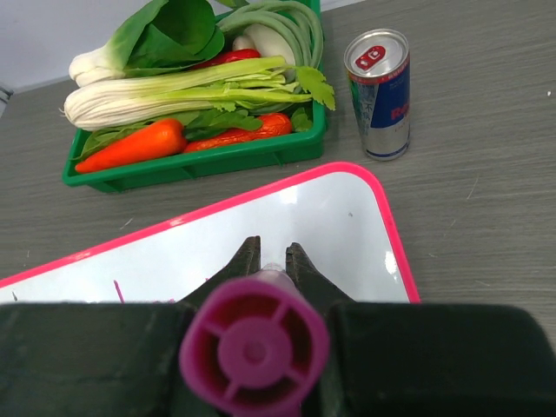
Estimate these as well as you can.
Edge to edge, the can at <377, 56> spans 4.9 centimeters.
